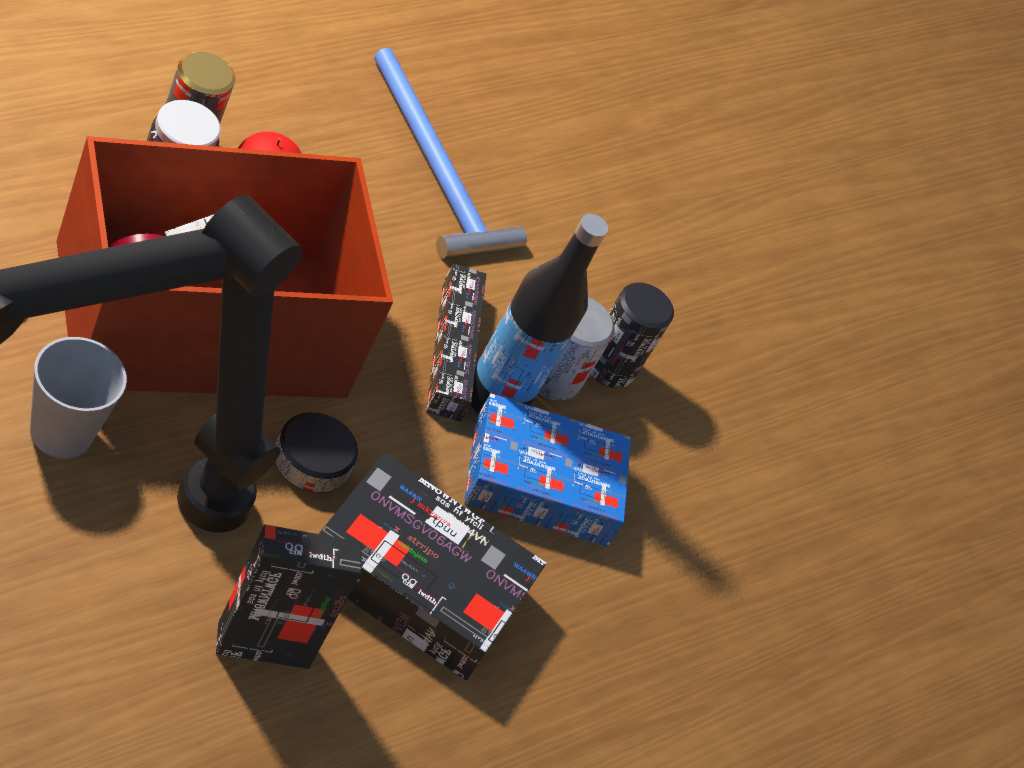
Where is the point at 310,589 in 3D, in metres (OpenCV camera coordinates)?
(-0.190, 0.194, 2.069)

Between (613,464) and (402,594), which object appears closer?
(402,594)

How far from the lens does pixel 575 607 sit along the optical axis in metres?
2.344

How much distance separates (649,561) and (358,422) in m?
0.354

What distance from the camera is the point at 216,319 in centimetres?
224.5

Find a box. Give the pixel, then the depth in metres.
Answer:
(548,470), 2.379 metres

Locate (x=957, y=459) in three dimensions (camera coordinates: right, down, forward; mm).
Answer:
(544, 92, 2682)

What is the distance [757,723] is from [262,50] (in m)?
1.021

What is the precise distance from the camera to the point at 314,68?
270.6cm

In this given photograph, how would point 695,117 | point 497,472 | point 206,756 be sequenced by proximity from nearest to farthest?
point 206,756 < point 497,472 < point 695,117

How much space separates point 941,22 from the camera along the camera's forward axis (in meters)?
3.226

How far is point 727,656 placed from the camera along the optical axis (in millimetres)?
2375

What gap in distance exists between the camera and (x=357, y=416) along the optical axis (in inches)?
94.42

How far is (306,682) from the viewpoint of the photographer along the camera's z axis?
217.2cm

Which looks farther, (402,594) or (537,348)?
(537,348)

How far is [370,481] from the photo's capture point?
227.4 centimetres

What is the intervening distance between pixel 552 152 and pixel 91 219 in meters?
0.719

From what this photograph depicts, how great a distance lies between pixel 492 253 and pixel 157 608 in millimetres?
675
